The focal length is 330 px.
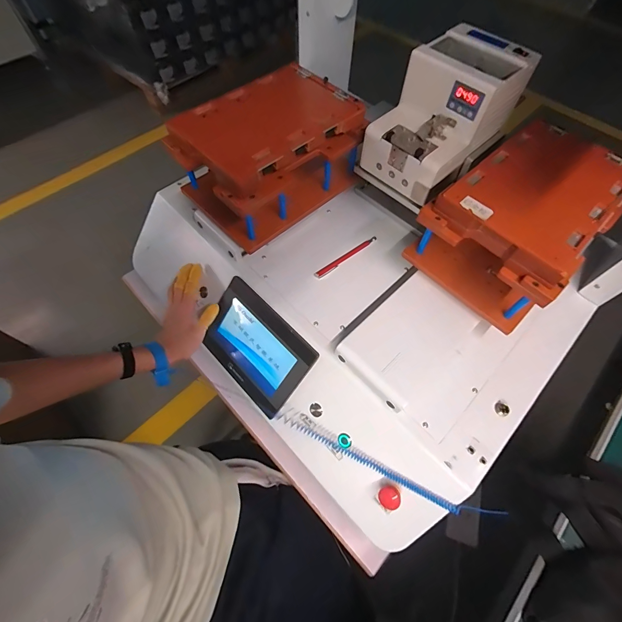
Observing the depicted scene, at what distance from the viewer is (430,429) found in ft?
1.442

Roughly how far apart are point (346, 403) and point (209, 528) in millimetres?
254

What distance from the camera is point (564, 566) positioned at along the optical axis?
0.342 metres

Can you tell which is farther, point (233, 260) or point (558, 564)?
point (233, 260)

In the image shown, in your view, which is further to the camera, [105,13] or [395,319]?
[105,13]

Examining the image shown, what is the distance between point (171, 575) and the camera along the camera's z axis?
413mm

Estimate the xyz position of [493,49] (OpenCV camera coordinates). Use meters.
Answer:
(0.252, -0.360, 0.444)

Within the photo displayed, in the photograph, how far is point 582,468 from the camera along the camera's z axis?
0.402 m

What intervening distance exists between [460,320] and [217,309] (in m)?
0.380

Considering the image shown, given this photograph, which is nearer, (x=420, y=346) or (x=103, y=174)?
(x=420, y=346)

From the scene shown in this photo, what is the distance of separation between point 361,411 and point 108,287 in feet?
6.609

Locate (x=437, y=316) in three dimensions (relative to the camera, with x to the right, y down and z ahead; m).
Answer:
(0.187, 0.008, 0.483)

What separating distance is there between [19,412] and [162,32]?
6.744 feet

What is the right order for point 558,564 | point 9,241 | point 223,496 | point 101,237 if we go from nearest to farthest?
point 558,564
point 223,496
point 9,241
point 101,237

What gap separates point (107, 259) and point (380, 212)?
1.824 meters

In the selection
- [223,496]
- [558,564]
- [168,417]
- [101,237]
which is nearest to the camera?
[558,564]

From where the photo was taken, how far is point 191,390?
1151mm

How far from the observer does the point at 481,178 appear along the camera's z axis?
426 millimetres

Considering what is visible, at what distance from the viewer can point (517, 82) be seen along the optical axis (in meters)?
0.430

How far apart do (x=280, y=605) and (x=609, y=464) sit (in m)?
0.478

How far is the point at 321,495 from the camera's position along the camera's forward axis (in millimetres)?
576

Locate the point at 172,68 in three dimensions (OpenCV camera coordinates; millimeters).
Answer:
(-779, -1368, 1836)

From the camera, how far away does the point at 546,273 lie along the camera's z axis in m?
0.375
